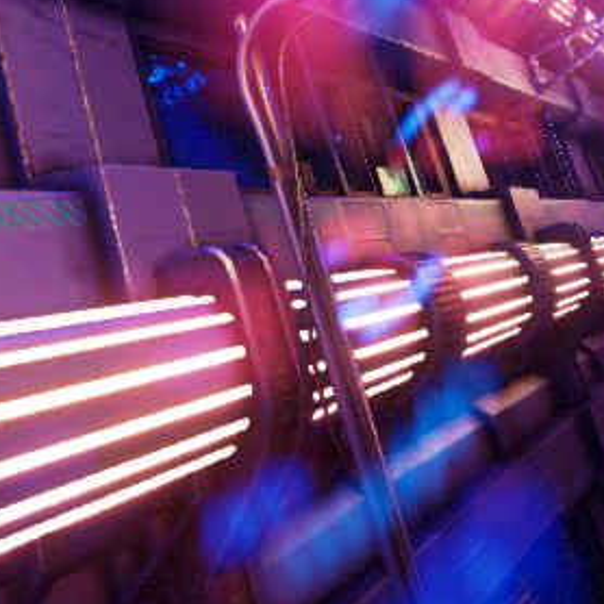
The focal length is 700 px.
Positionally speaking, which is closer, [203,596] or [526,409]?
[203,596]

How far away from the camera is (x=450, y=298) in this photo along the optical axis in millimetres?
4479

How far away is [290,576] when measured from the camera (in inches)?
164

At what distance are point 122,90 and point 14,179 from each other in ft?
3.05

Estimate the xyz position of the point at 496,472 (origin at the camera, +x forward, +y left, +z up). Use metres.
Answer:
(5.79, -1.62, -1.36)

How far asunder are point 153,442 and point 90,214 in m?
1.24

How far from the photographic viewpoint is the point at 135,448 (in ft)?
9.02

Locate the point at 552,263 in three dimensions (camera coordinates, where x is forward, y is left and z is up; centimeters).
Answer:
(637, -241, 37)

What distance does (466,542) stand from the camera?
4959 millimetres

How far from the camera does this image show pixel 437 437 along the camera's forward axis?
18.9 feet

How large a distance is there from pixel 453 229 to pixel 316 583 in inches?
127

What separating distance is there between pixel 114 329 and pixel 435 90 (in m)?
5.91

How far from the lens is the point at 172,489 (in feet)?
10.7

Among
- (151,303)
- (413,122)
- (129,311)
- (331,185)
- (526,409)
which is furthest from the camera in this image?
(413,122)

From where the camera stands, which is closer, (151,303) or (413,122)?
(151,303)

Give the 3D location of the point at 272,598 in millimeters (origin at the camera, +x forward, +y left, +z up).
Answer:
(4034, 106, -1515)

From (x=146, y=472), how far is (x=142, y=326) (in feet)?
1.76

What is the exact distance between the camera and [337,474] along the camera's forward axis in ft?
14.9

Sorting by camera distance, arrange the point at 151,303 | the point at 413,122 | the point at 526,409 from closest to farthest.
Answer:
the point at 151,303 → the point at 526,409 → the point at 413,122

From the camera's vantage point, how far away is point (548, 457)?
6278 mm

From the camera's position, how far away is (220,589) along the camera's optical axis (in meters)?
3.47

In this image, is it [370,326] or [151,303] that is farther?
[370,326]

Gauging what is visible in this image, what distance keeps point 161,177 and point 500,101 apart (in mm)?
6821
